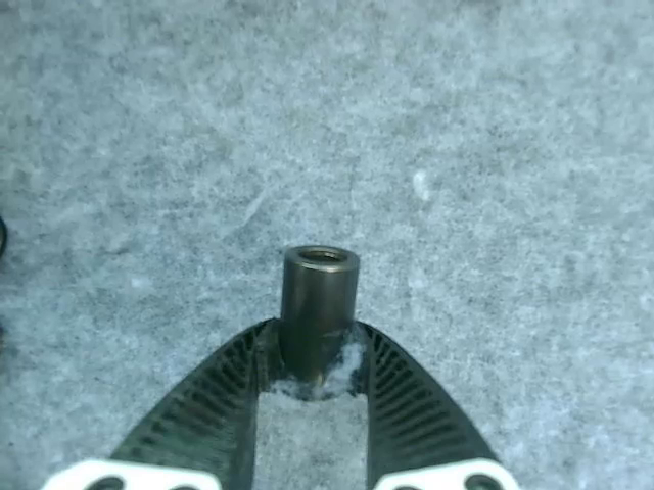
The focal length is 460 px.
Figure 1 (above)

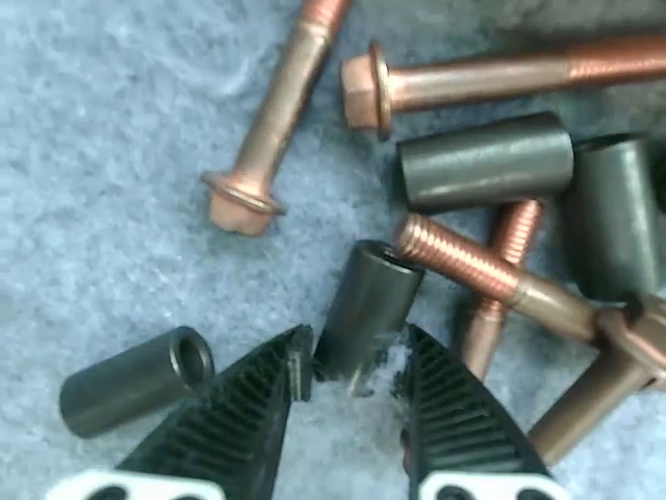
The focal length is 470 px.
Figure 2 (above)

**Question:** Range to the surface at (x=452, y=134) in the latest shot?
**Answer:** 0.095 metres

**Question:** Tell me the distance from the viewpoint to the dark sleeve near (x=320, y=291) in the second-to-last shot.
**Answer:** 0.100 metres

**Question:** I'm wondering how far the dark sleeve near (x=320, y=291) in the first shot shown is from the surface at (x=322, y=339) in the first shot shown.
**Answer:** 0.012 metres

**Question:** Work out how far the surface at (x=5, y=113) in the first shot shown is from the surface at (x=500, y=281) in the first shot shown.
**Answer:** 0.169 metres

